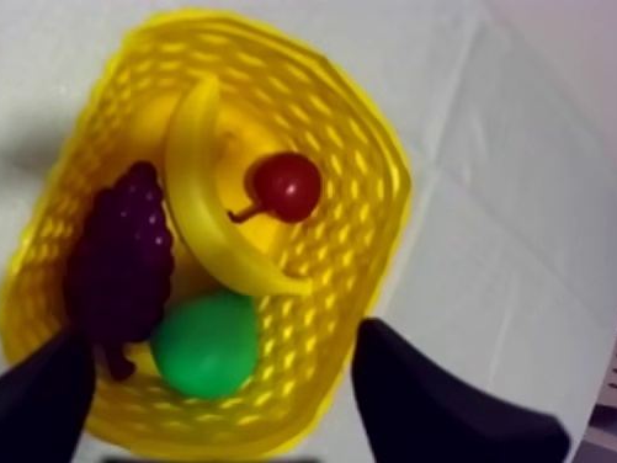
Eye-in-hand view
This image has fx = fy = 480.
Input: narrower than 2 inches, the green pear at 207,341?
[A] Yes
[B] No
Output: B
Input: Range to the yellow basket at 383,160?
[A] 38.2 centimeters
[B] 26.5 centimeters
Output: B
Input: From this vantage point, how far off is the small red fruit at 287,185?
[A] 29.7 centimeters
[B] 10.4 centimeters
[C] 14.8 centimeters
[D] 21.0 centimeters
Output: A
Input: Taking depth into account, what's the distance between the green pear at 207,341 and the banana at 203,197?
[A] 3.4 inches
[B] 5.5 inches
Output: A
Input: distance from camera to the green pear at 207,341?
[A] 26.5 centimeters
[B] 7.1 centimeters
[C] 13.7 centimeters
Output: A
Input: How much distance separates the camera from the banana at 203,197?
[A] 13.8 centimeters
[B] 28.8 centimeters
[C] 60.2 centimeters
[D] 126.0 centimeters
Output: B
